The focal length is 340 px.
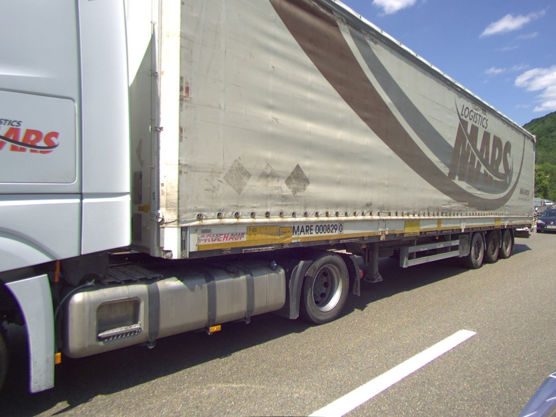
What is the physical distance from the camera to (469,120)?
748 centimetres

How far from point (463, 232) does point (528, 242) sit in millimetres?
8927

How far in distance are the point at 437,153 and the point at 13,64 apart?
635 centimetres

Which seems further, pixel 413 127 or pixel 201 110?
pixel 413 127

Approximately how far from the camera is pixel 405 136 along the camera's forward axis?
222 inches

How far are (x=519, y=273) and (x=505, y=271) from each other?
293 mm

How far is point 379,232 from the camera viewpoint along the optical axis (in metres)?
5.18

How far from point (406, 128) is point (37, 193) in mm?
5140

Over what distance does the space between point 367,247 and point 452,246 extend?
8.10 ft

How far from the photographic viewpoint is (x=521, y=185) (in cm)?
1062

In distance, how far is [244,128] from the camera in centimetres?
347

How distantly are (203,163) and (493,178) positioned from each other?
8385mm

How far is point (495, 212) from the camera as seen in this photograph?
29.2 feet

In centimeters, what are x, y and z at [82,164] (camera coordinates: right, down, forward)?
(-145, -31, 258)

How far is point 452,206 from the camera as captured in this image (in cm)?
701

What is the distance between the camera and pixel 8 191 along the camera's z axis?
2.30m

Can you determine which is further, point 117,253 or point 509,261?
point 509,261

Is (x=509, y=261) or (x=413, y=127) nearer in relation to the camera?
(x=413, y=127)

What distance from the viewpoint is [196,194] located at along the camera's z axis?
3104 millimetres

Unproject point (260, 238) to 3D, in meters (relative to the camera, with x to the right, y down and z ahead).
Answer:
(-0.18, 0.30, 3.58)

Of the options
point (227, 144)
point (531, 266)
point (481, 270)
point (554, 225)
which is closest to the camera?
point (227, 144)

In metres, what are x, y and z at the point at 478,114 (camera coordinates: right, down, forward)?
(4.64, -2.09, 7.90)

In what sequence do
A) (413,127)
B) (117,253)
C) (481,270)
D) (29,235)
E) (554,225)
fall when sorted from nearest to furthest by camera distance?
(29,235) → (117,253) → (413,127) → (481,270) → (554,225)
